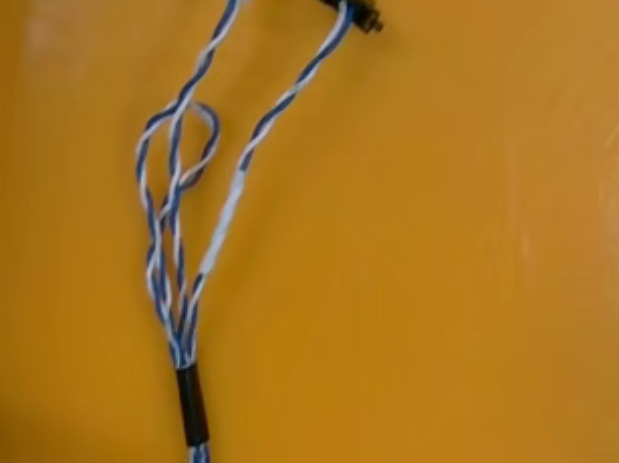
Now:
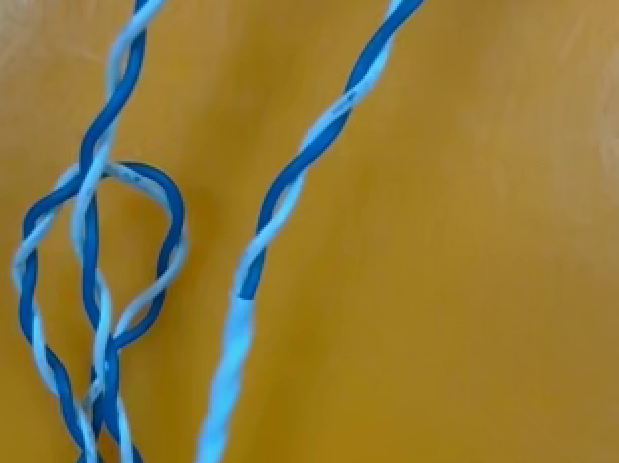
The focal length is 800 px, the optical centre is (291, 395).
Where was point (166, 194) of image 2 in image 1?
[212, 119]
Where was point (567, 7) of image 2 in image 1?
[407, 56]
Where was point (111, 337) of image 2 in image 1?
[178, 184]
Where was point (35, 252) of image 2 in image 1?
[148, 139]
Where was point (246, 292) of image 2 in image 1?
[242, 168]
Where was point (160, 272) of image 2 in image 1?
[204, 156]
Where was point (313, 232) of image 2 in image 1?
[278, 147]
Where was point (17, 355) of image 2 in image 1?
[129, 189]
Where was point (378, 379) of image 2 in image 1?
[302, 224]
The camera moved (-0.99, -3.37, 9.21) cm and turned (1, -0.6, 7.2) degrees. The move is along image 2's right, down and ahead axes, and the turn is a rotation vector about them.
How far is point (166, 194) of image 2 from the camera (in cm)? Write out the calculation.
In image 1: (212, 119)
Lens distortion: small
Corrected for the turn = (212, 119) rotated by (-1, 0.6, -7.2) degrees = (188, 146)
Disparity in y = 146 - 194 = -48 px
Pixels from centre = 146 - 395 = -249 px
Depth = (focal length * move down - pixels from centre * move ahead) / disparity = (800 * (-3.37) - (-249) * 9.21) / (-48) = (-2696 - (-2293.29)) / (-48) = -402.71 / (-48) = 8.4 cm
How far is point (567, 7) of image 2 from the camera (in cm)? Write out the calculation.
In image 1: (407, 56)
Lens distortion: too large to triangulate
Depth ~ 7.8 cm
